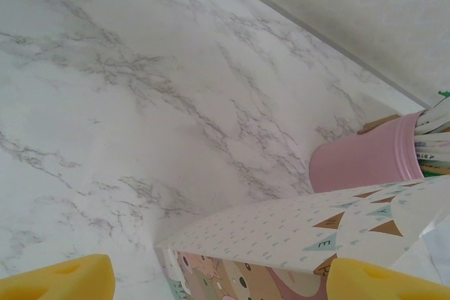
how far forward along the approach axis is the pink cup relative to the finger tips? About 10.2 inches
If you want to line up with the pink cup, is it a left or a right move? Right
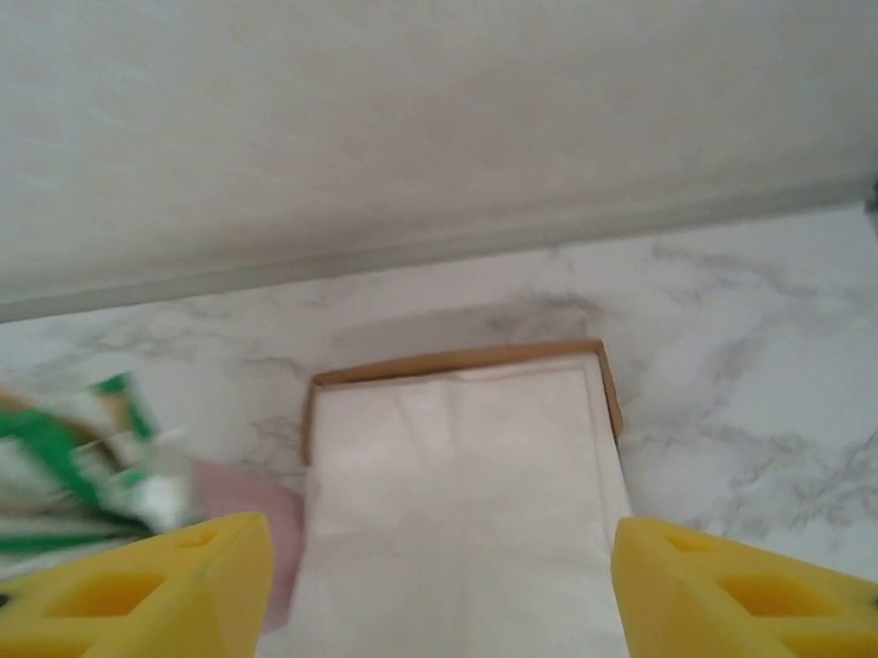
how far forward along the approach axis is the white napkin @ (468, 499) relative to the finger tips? About 7.9 inches
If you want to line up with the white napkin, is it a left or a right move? Right
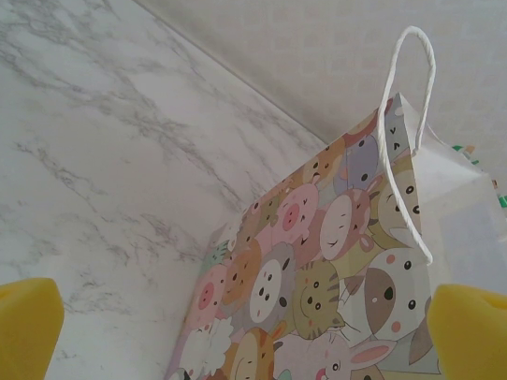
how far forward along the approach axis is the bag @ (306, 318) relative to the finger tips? About 3.5 inches
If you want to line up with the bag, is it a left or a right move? Right
